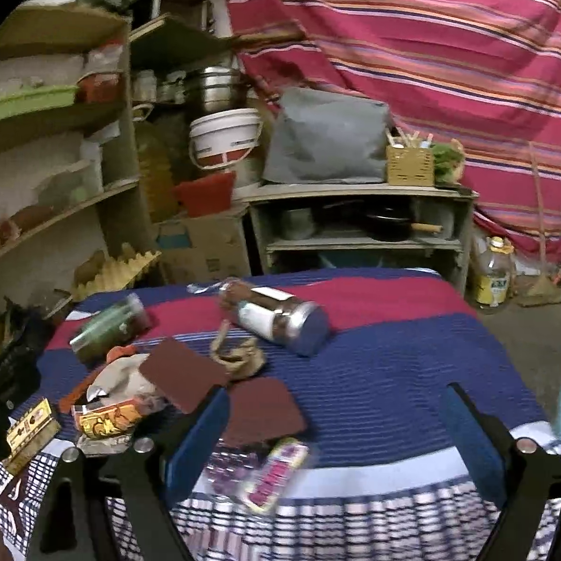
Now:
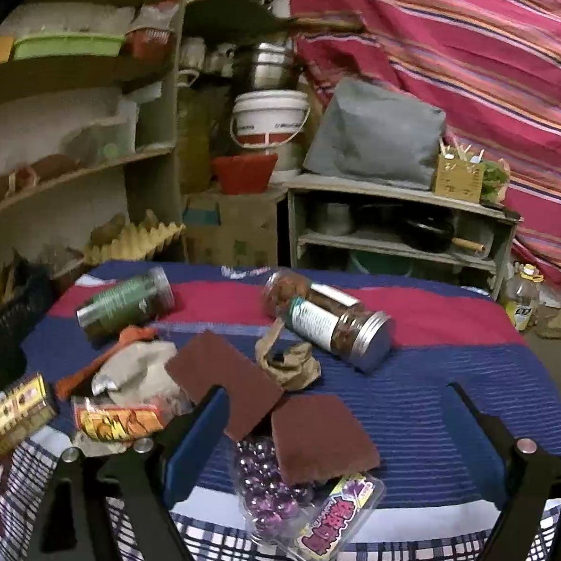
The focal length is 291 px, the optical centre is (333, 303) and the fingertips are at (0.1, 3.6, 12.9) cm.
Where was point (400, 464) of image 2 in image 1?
[332, 430]
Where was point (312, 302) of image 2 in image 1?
[254, 302]
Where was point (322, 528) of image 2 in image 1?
[263, 485]
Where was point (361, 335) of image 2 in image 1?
[292, 324]
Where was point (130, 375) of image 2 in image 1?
[116, 383]
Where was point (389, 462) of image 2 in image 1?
[322, 428]
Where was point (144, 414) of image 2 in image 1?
[125, 407]
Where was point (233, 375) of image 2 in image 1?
[190, 369]
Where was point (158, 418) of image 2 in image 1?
[136, 409]
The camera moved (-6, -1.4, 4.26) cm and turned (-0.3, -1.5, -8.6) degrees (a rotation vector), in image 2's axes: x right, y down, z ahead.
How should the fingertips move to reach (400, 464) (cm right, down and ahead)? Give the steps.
Match in image 1: (332, 430)
Lens distortion: too large to triangulate
Depth: about 18.7 cm
Right of the camera: about 4.9 cm
Down from the camera: about 11.9 cm
Offset = (right, down, depth) - fingertips = (4.9, 11.9, 18.7) - (0.1, 3.6, 12.9) = (4.8, 8.3, 5.8) cm
Is that point where the fingertips would close? no
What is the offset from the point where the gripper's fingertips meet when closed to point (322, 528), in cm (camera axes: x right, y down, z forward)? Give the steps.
Match in image 1: (263, 485)
Lens distortion: too large to triangulate
Depth: about 14.0 cm
Right of the camera: about -0.7 cm
Down from the camera: about 13.8 cm
Offset = (right, down, depth) - fingertips = (-0.7, 13.8, 14.0) - (0.1, 3.6, 12.9) = (-0.8, 10.2, 1.1) cm
Is that point where the fingertips would close? no
